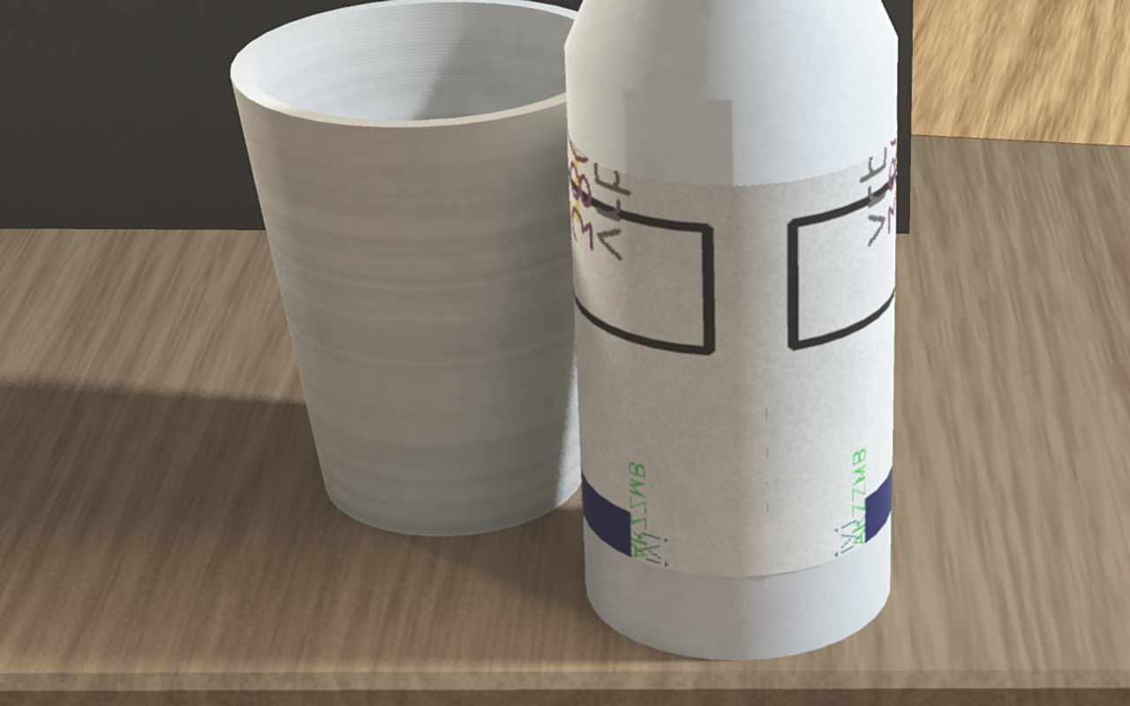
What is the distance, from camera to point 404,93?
1.603 ft

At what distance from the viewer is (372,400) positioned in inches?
18.03

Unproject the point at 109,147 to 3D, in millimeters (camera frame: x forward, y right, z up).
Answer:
(592, -98, 44)

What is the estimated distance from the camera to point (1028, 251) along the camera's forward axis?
0.57m

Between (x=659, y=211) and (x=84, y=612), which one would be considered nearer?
(x=659, y=211)

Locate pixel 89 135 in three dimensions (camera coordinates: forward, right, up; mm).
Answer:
(592, -102, 46)

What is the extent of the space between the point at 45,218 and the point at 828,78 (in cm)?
25.6

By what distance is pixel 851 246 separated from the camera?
0.41 meters

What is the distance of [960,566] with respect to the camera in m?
0.45

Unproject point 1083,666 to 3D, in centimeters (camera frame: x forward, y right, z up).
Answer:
(42.4, 7.9, -4.8)

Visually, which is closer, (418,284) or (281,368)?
(418,284)

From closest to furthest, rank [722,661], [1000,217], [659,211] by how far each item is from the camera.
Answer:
[659,211]
[722,661]
[1000,217]

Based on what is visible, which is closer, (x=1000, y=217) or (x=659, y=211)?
(x=659, y=211)

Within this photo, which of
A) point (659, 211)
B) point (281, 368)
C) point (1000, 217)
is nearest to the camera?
point (659, 211)

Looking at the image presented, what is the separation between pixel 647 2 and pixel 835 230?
43 millimetres

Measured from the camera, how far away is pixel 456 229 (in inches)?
17.25

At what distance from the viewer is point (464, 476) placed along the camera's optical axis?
1.521 ft

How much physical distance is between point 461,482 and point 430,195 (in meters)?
0.06

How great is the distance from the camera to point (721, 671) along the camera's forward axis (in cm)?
42.7

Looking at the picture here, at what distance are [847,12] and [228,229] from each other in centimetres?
23.1

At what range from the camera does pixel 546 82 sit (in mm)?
481

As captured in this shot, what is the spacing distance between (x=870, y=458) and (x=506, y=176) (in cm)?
7.2

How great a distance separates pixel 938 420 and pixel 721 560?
0.305ft
